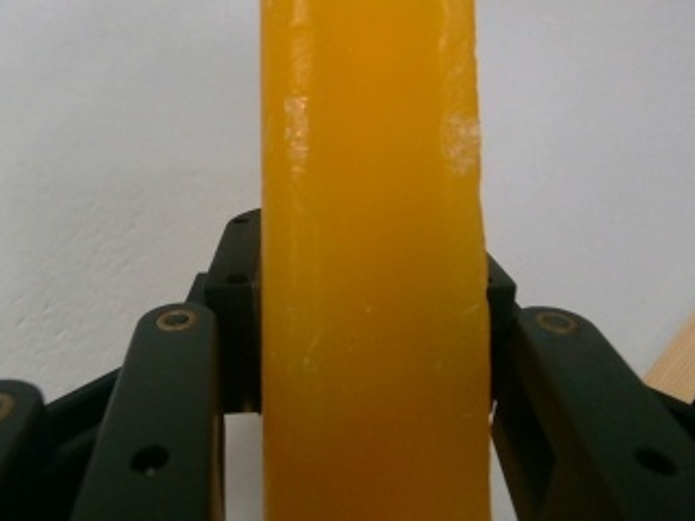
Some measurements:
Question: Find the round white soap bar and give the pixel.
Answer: The camera can't see the round white soap bar from here.

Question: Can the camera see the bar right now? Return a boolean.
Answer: true

